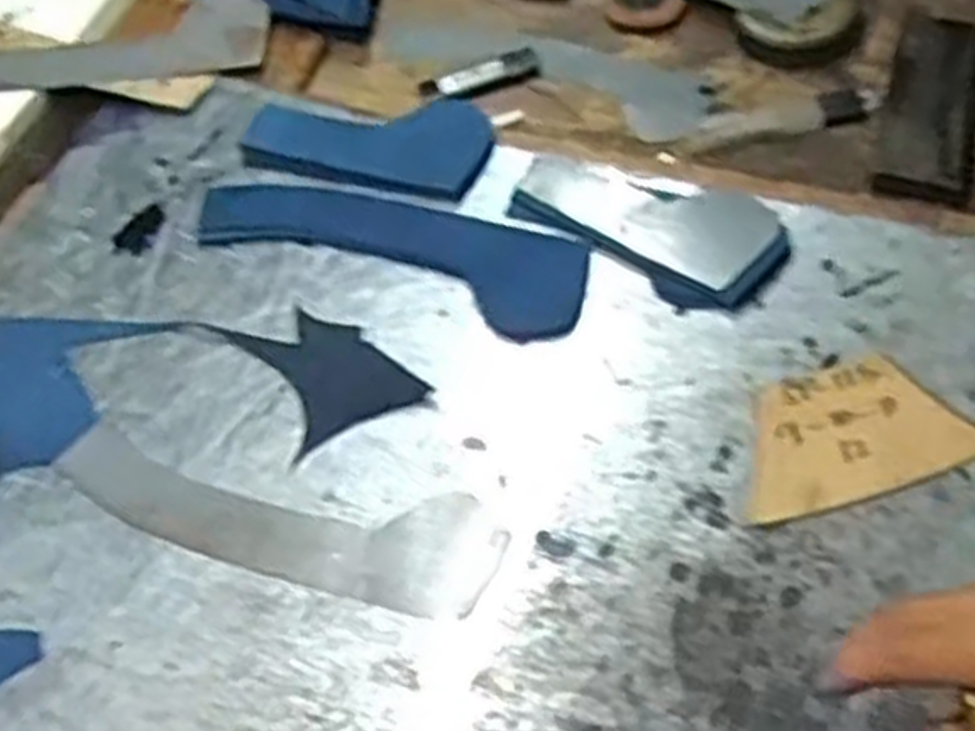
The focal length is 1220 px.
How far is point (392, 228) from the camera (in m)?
0.685
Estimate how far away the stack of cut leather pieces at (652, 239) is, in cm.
68.2
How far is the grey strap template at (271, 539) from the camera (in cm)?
60.1
